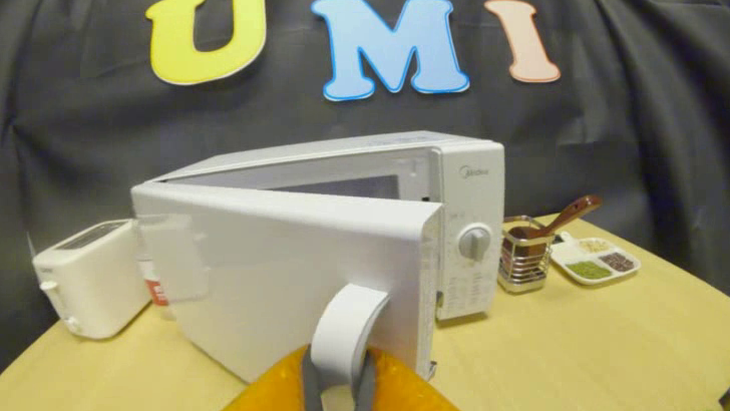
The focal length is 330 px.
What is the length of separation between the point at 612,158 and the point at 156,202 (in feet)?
3.75

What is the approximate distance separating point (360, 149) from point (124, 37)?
0.78 meters

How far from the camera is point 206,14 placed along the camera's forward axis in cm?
59.4

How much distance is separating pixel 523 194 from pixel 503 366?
59.0 centimetres

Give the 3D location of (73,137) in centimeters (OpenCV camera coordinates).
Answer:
(-76.8, -20.7, 57.1)

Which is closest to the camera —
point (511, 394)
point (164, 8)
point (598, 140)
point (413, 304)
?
point (413, 304)

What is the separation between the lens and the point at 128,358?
0.34 m

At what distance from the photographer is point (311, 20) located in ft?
2.10

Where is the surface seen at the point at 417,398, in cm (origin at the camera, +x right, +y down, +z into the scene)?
(2.0, 7.6, 9.2)

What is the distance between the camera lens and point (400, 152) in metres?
0.34

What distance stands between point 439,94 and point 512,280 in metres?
0.51

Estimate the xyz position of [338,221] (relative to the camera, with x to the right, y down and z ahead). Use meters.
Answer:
(-0.011, 0.008, 0.136)

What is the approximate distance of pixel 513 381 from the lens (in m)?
0.29

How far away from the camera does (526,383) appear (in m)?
0.28

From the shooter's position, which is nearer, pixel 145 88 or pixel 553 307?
pixel 553 307

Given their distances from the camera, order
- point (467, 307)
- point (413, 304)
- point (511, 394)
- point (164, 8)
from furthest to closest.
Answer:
point (164, 8) → point (467, 307) → point (511, 394) → point (413, 304)

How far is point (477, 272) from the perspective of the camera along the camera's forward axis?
1.247 ft

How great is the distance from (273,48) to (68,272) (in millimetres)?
665

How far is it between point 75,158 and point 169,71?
381 millimetres

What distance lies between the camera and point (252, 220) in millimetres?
167

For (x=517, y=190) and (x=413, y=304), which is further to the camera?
(x=517, y=190)

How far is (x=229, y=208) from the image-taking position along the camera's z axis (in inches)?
6.98

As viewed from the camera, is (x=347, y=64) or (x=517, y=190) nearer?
(x=347, y=64)
